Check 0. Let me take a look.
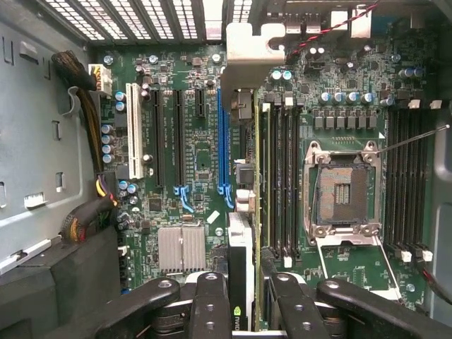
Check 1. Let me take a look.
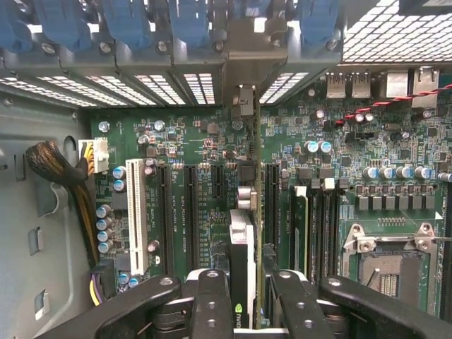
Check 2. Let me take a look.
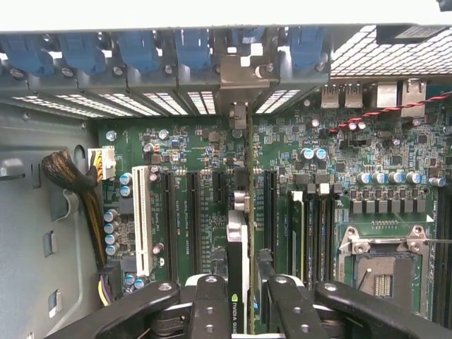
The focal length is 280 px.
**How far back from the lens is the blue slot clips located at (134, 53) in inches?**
3.9

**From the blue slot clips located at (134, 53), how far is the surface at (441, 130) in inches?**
9.5

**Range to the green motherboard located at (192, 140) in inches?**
8.7

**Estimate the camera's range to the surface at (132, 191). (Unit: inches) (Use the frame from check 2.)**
8.7

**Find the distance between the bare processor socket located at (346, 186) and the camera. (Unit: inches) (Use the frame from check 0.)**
10.7

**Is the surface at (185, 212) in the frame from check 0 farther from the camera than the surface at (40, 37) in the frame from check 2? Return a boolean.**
true

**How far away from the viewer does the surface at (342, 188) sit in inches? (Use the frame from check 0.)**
10.7

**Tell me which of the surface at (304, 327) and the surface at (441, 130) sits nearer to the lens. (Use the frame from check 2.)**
surface at (304, 327)

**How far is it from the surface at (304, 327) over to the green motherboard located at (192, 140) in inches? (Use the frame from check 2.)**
6.6

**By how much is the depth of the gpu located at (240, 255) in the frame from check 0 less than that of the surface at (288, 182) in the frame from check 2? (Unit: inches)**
4.0

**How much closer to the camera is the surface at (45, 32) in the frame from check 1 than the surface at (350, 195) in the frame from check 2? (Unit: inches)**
5.5

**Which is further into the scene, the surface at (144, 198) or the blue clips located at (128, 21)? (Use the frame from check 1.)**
surface at (144, 198)

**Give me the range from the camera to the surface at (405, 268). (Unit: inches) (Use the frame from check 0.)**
11.1

